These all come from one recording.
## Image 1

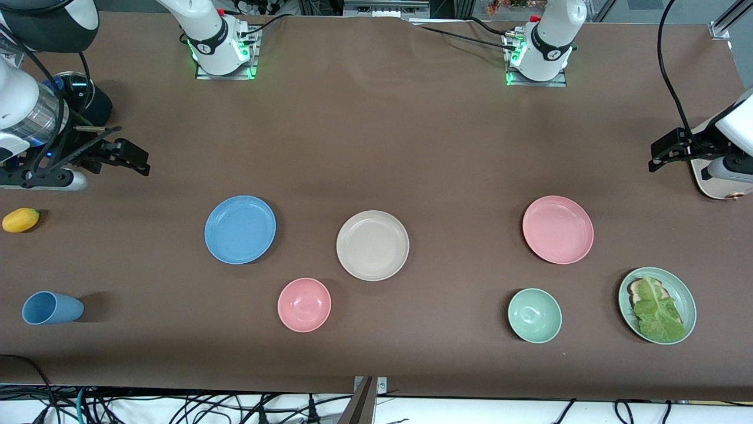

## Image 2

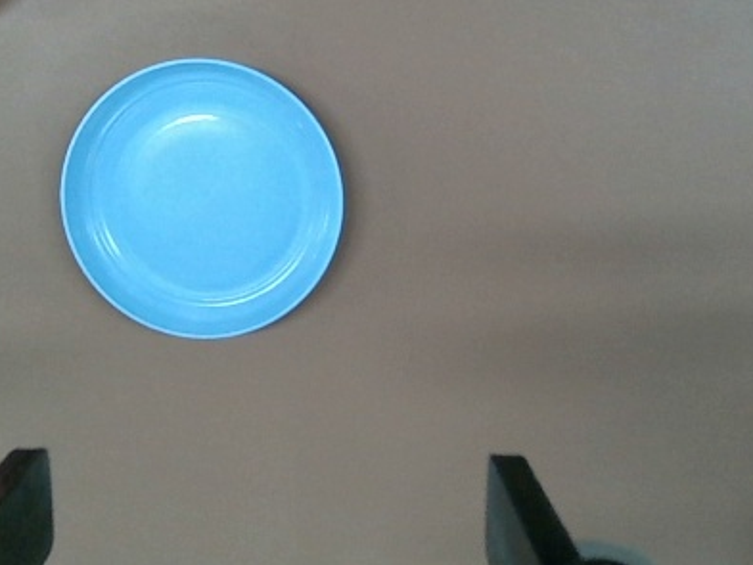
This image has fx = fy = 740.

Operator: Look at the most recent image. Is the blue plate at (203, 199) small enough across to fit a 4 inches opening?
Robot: no
